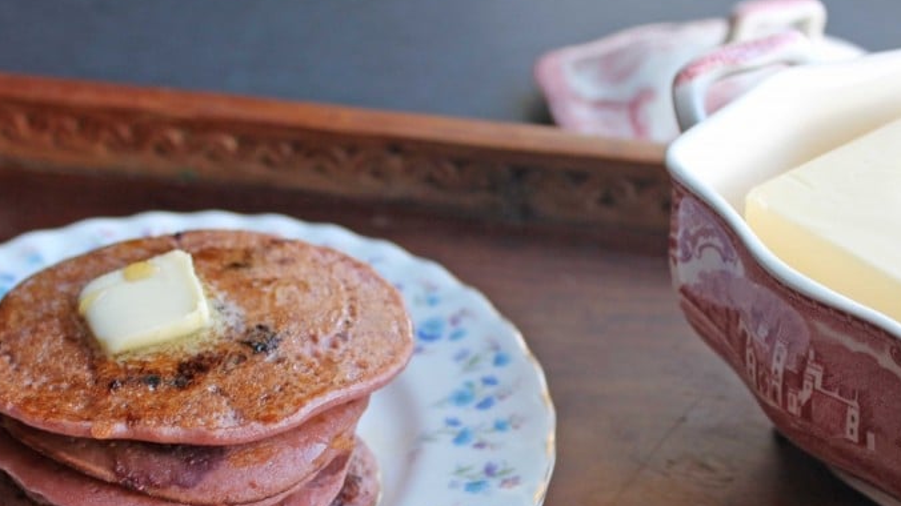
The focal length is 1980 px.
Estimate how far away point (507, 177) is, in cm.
56.9
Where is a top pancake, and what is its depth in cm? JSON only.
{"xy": [203, 377], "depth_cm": 43.3}
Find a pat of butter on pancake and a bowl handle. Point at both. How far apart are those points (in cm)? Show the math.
Pat of butter on pancake: at (145, 304), depth ≈ 44.4 cm
Bowl handle: at (733, 65), depth ≈ 48.8 cm
Difference across the image ≈ 15.1 cm
Depth difference = 48.8 - 44.4 = 4.4 cm
Straight-line distance = √(difference across the image² + depth difference²) = √(15.1² + 4.4²) = 15.7 cm
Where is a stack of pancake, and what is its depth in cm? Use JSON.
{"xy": [177, 426], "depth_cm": 42.0}
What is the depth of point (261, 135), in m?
0.578
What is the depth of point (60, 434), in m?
0.428
